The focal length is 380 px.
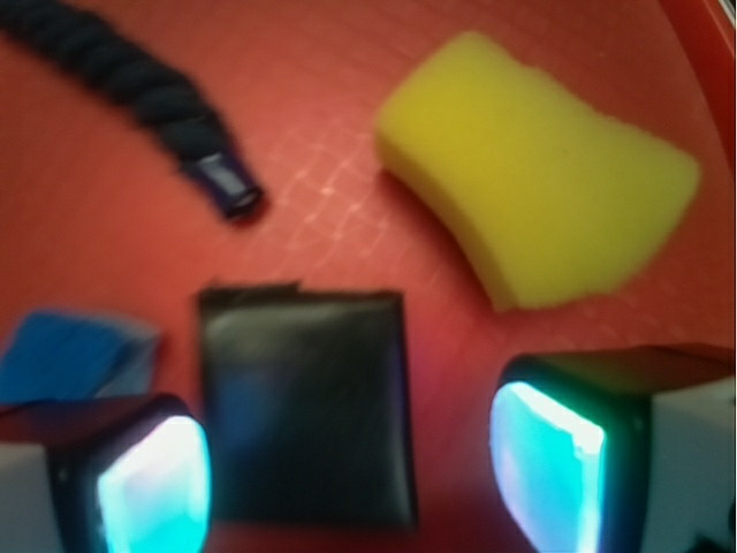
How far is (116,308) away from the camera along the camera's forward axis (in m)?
0.10

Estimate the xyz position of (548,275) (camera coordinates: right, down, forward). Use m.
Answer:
(0.036, -0.001, 0.068)

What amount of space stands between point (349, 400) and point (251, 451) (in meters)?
0.02

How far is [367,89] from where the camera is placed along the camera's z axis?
0.10 meters

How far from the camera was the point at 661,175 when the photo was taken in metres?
0.06

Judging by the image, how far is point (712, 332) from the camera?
0.310ft

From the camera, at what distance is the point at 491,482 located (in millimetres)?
94

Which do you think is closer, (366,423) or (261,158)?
(366,423)

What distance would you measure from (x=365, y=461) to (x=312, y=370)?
2.1cm

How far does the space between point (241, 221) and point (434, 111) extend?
5.5cm

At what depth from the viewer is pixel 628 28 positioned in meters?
0.10

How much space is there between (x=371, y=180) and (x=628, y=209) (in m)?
0.06

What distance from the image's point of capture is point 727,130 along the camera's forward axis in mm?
95

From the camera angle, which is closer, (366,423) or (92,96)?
(366,423)

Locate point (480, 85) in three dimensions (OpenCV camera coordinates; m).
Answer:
(0.024, -0.036, 0.069)

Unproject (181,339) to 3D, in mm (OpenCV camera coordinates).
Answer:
(-43, 15, 97)

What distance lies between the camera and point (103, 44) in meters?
0.09

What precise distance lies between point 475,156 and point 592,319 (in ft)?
0.19

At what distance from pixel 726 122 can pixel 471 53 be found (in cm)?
9.0

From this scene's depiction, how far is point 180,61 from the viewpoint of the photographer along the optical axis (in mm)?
101
